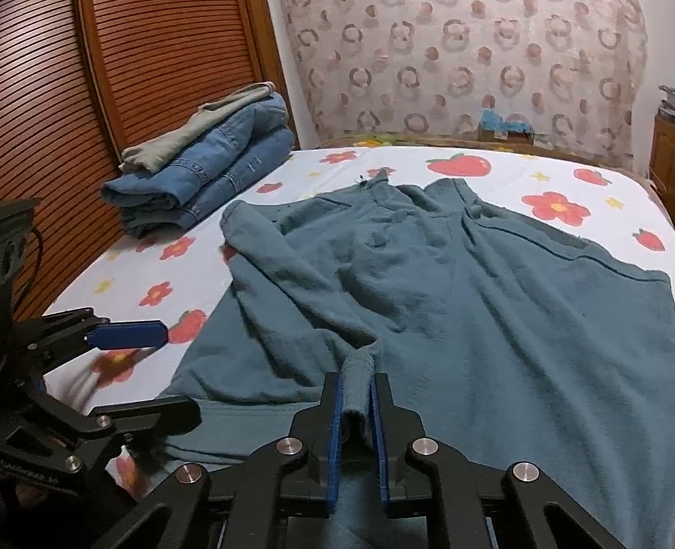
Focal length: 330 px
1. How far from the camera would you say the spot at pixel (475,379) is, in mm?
144
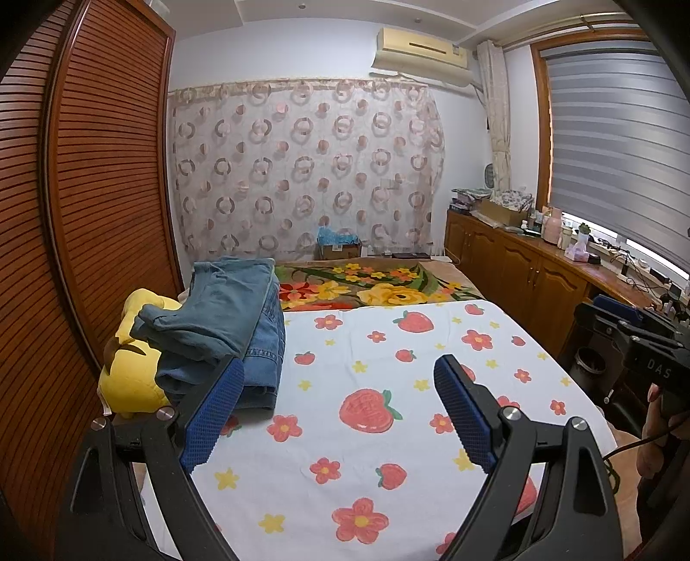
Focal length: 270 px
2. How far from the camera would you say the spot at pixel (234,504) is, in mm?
197
